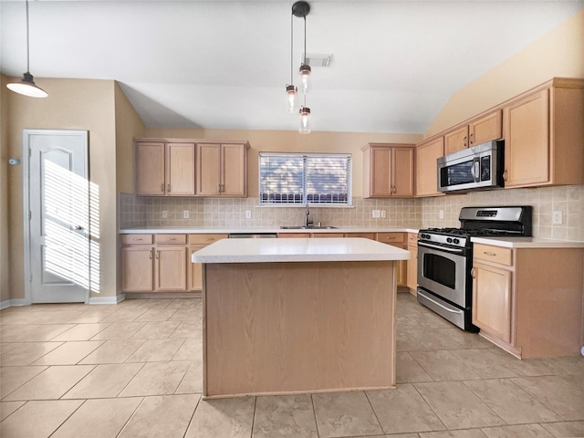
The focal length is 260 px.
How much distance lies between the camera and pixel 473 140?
9.21ft

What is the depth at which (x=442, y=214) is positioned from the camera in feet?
12.5

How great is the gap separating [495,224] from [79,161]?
492cm

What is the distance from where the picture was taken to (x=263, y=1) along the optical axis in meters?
2.38

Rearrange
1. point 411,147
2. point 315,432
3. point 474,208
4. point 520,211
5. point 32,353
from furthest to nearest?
point 411,147 → point 474,208 → point 520,211 → point 32,353 → point 315,432

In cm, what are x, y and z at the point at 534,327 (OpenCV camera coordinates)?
(194, 86, 209)

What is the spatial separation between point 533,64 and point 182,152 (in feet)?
13.6

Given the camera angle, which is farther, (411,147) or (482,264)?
(411,147)

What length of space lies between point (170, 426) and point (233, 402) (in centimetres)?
35

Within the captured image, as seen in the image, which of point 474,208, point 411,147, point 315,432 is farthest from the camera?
point 411,147

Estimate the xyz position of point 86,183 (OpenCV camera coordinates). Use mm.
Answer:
(-2576, -440, 3268)

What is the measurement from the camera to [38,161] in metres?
3.23

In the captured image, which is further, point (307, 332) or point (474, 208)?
point (474, 208)

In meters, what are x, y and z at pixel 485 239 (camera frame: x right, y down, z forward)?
(1.73, 0.18, 2.32)

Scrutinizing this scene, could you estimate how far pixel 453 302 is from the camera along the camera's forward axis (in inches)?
105

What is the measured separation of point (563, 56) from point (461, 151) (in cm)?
104

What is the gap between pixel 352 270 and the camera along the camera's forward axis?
165cm

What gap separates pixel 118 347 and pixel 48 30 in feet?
10.7

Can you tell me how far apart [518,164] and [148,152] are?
4320 mm

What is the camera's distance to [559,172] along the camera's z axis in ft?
6.75

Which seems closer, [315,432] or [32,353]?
[315,432]

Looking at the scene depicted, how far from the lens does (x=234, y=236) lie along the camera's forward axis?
11.6 ft

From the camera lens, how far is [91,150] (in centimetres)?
329
